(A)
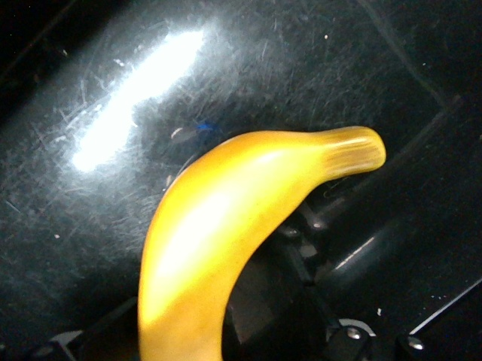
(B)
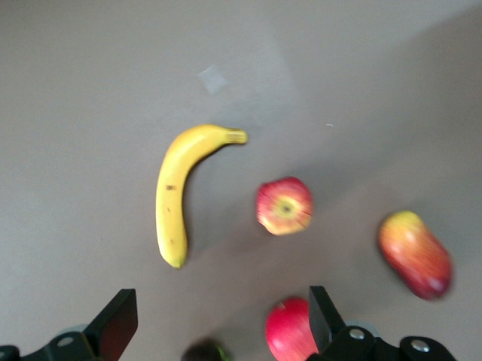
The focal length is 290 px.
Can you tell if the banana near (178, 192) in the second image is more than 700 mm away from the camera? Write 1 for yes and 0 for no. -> 0
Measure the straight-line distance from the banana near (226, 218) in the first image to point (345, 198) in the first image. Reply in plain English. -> ~68 mm
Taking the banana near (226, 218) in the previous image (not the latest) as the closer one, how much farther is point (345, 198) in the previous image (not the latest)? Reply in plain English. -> By about 43 mm.
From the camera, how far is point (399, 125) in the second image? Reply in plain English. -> It's roughly 382 mm from the lens.
